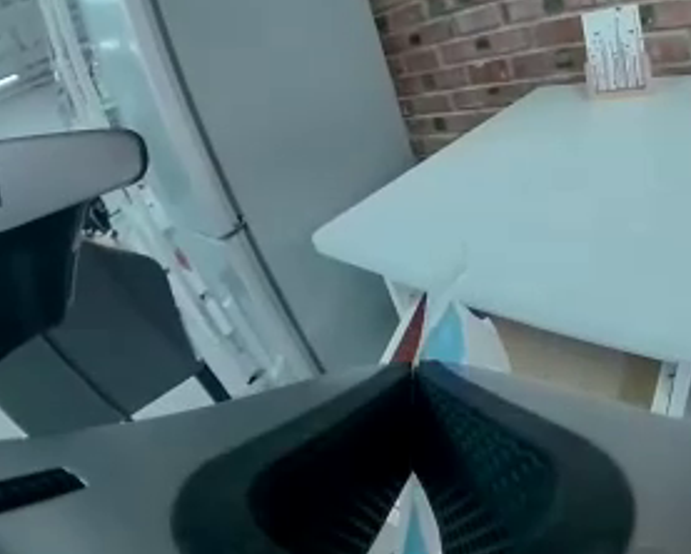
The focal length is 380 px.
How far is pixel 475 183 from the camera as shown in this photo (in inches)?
14.97

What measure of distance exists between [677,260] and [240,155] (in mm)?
651

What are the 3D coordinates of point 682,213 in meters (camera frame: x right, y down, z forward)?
(0.244, -0.033, 0.208)

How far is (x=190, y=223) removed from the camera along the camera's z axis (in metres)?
0.80

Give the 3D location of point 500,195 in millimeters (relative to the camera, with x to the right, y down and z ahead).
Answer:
(148, -74, 338)

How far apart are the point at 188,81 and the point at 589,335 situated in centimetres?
65.0

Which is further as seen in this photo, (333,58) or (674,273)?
(333,58)

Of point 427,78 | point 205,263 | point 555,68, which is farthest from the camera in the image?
point 205,263

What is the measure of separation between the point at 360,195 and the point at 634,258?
68.5cm

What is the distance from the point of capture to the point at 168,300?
0.75m

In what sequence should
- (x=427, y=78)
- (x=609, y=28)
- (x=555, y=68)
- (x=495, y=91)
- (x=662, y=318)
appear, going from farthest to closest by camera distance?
(x=427, y=78) → (x=495, y=91) → (x=555, y=68) → (x=609, y=28) → (x=662, y=318)

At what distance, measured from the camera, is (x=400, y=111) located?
863 millimetres

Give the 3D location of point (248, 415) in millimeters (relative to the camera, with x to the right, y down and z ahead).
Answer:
(-22, 31, 86)

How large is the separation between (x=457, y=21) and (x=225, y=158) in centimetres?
56.1

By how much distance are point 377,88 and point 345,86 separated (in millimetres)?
99

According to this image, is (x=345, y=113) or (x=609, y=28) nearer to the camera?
(x=609, y=28)

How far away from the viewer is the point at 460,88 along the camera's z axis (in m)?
0.77

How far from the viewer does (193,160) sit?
60.9cm

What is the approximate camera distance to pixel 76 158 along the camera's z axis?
0.12m

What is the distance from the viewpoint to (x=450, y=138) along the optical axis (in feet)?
2.90

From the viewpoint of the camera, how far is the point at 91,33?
72.4 cm

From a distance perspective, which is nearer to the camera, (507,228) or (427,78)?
(507,228)

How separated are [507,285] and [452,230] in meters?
0.10
